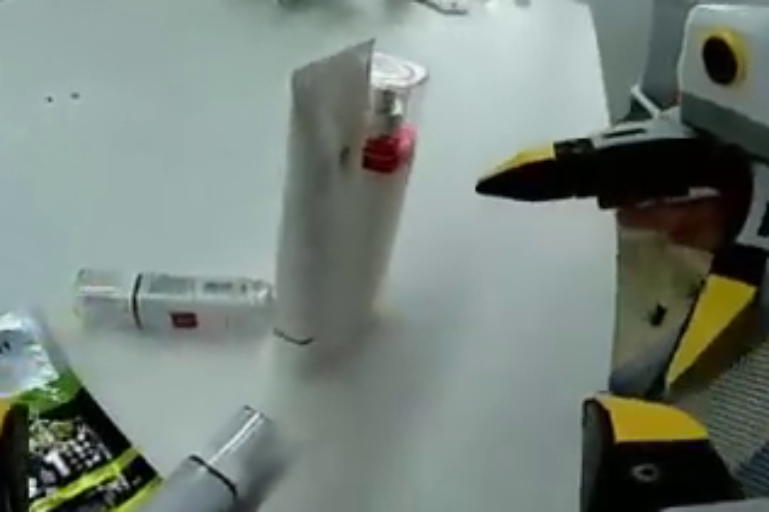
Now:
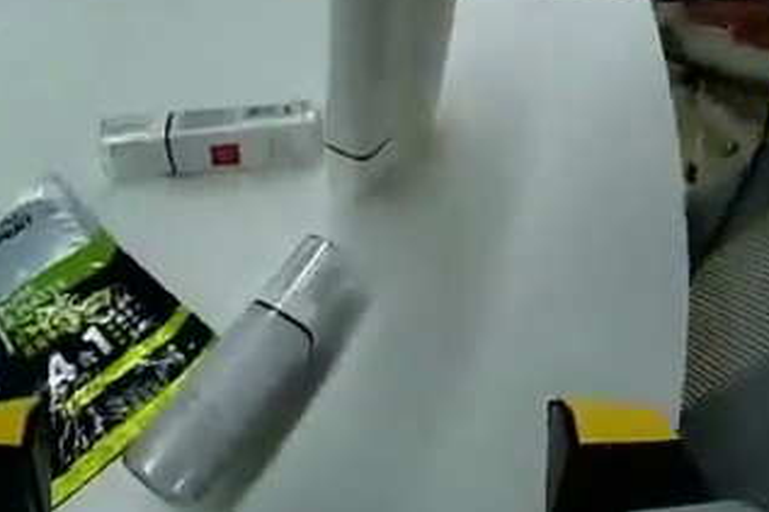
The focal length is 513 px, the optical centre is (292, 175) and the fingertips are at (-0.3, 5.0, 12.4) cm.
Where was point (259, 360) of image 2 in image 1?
[190, 503]
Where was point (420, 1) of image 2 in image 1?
[366, 213]
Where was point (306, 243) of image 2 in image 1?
[242, 413]
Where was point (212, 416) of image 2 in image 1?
out of view
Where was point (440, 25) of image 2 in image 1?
[384, 233]
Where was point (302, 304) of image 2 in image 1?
[231, 464]
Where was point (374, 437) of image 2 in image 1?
out of view
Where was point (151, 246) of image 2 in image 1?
[112, 391]
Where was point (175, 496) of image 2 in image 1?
out of view
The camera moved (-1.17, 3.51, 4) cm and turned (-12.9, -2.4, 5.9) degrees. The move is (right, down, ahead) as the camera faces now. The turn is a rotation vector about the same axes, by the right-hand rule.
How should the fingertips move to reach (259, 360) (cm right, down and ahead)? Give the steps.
In image 1: (190, 503)
Lens distortion: too large to triangulate
Estimated depth ≈ 17.9 cm
Right of the camera ≈ -1.2 cm
Down from the camera ≈ 6.8 cm
Offset = (right, down, depth) − fingertips = (-1.2, 6.8, 17.9) − (-0.3, 5.0, 12.4) = (-0.9, 1.8, 5.5) cm
Between the fingers? no
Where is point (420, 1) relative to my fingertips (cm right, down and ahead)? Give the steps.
In image 1: (366, 213)
Lens distortion: too large to triangulate
Estimated depth ≈ 23.1 cm
Right of the camera ≈ 6.2 cm
Down from the camera ≈ -8.4 cm
Offset = (right, down, depth) − fingertips = (6.2, -8.4, 23.1) − (-0.3, 5.0, 12.4) = (6.5, -13.4, 10.7) cm
Between the fingers? no
